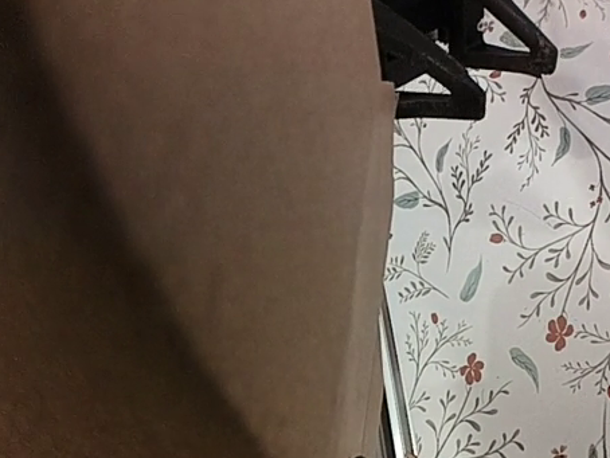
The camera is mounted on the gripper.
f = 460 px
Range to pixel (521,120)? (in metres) 0.287m
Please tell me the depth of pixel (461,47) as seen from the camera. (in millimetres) 237mm
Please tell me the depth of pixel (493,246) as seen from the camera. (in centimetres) 28.1cm
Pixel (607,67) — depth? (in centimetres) 23.8cm
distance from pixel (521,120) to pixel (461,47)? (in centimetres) 8.4cm
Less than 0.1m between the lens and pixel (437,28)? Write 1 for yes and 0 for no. 0
